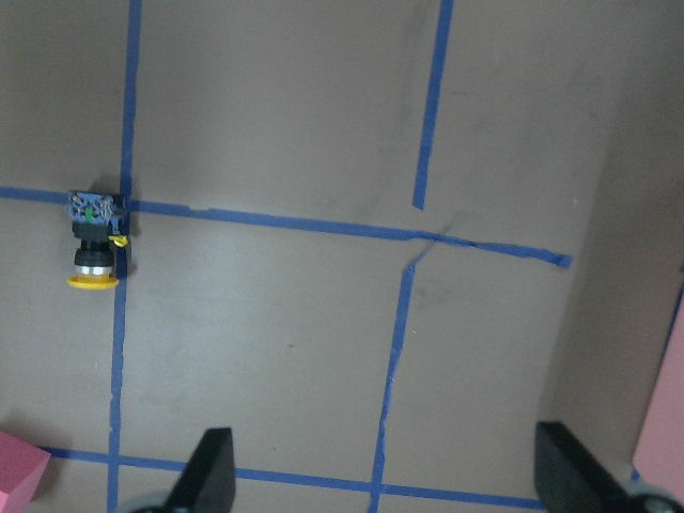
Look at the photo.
the pink cube at pixel <22, 460> alignment move from the tool axis	0.30 m left / 0.15 m down
the yellow cap at pixel <89, 282> offset from gripper (L/R)	0.21 m left
hand-cam up/down offset from the tool axis to the yellow cap at pixel <89, 282>	0.01 m up
